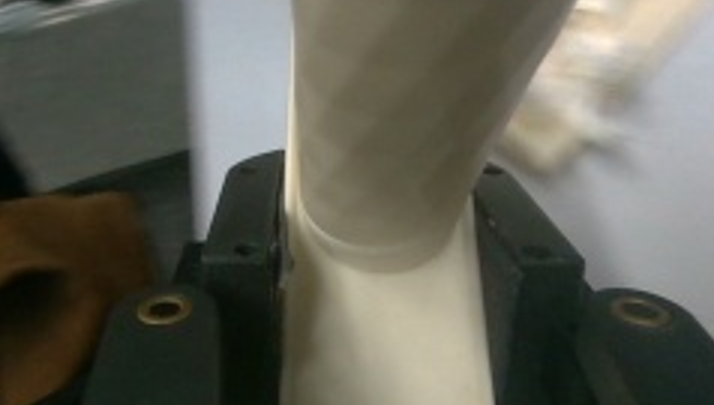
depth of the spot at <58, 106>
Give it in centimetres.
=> 117.9 centimetres.
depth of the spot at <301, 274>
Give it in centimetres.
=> 8.7 centimetres.
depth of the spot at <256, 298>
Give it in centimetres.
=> 7.8 centimetres.
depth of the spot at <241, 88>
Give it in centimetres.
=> 29.1 centimetres.
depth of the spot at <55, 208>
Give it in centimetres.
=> 32.8 centimetres.
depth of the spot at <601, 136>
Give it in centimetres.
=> 24.9 centimetres.
